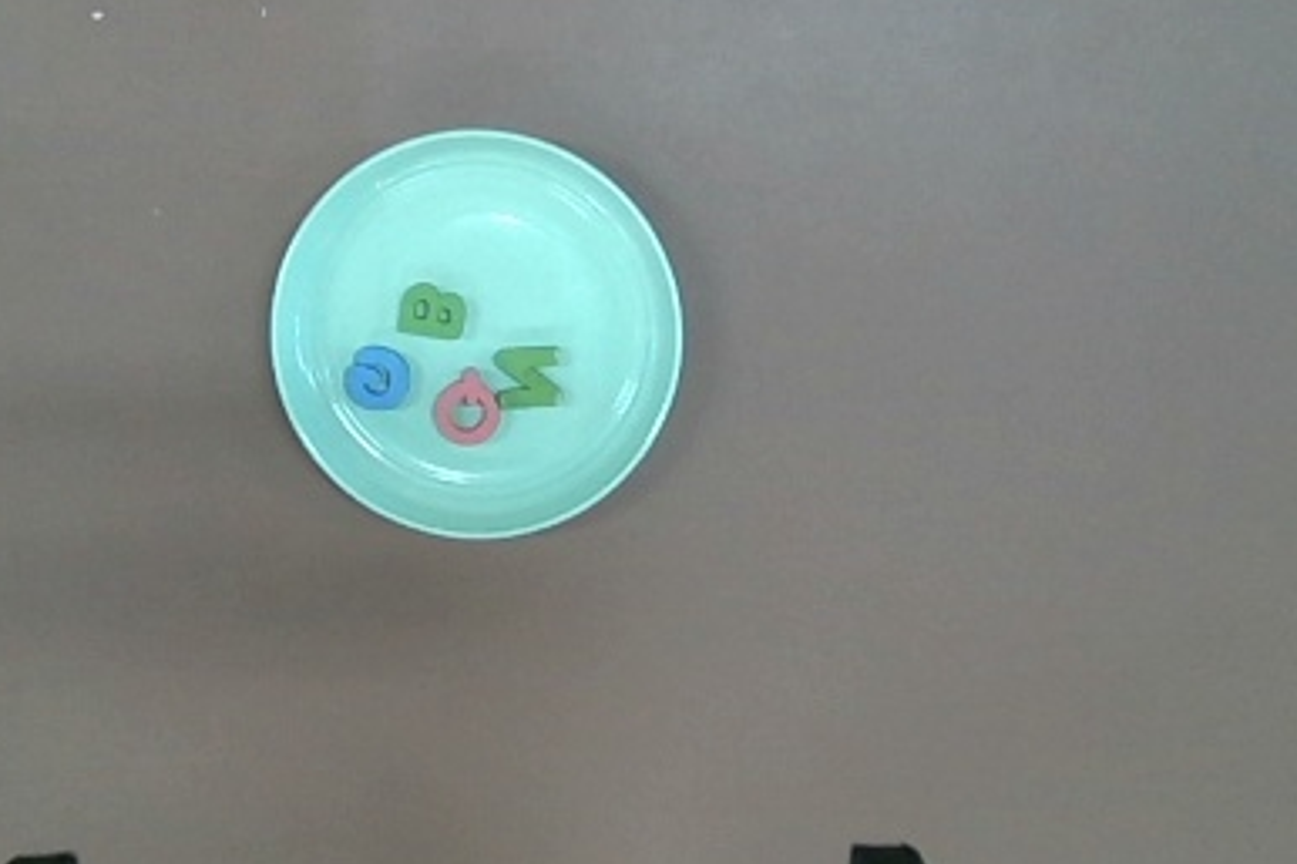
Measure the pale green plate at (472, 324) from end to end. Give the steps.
Real span ≈ 19.8 cm
Opposite edges: (273, 334), (680, 334)
Span in pixels = 680 - 273 = 407 px
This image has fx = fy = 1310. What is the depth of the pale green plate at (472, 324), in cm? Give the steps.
Depth = focal length × real span / span in pixels = 1310 × 19.8 / 407 = 63.7 cm
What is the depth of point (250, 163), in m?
0.640
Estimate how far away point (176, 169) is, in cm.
64.2
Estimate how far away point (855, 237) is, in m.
0.639
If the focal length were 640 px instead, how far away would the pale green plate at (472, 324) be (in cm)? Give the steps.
Depth = focal length × real span / span in pixels = 640 × 19.8 / 407 = 31.1 cm
